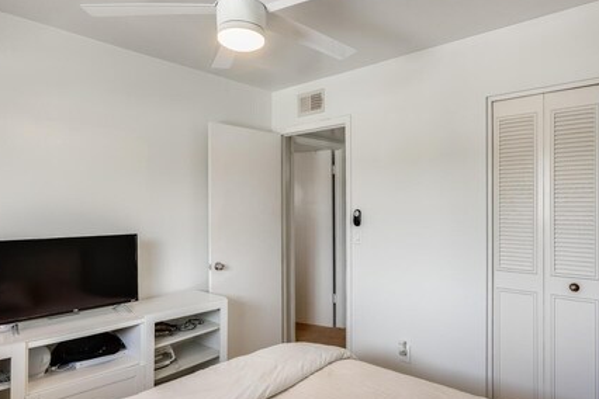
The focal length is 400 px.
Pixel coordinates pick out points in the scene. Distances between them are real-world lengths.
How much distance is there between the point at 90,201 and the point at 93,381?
3.46 feet

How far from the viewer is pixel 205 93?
10.4 ft

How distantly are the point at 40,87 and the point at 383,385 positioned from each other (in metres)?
2.42

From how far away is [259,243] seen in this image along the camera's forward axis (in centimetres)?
330

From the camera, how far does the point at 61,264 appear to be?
2223 mm

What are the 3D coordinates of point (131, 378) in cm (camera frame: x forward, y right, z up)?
(222, -93, -100)

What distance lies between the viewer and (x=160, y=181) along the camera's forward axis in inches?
114

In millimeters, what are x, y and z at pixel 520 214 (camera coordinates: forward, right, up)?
(2277, 1302, -88)

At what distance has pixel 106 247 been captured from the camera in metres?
2.41

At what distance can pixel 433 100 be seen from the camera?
2.64 metres

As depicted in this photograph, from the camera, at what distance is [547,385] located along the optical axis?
7.01ft

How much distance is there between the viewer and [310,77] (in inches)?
129

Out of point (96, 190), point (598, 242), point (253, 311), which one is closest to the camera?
point (598, 242)

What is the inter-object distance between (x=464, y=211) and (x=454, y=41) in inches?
42.9

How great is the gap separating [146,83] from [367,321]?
2329 mm

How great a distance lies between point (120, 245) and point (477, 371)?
2326 mm

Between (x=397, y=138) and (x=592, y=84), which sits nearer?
(x=592, y=84)

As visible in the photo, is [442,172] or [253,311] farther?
[253,311]

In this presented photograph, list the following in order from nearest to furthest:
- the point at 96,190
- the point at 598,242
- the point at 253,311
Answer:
the point at 598,242, the point at 96,190, the point at 253,311

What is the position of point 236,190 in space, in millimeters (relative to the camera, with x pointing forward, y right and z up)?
(3165, -487, 69)

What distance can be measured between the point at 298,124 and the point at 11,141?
2.01 meters

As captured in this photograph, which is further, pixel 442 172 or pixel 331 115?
pixel 331 115

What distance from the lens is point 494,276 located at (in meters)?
2.35
